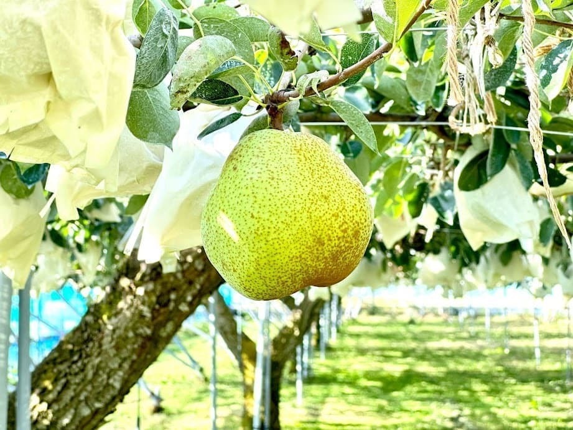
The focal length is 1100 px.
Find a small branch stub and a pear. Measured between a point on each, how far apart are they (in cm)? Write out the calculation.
Small branch stub: at (275, 109), depth ≈ 77.2 cm
Pear: at (285, 215), depth ≈ 70.2 cm
Difference in the image plane ≈ 7.4 cm
Depth difference = 77.2 - 70.2 = 7.0 cm
Total distance = sqrt(difference in the image plane^2 + depth difference^2) = sqrt(7.4^2 + 7.0^2) = 10.2 cm
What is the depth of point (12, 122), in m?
0.663
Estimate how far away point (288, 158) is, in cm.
72.9
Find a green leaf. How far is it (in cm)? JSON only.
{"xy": [157, 50], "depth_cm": 68.4}
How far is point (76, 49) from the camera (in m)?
0.641
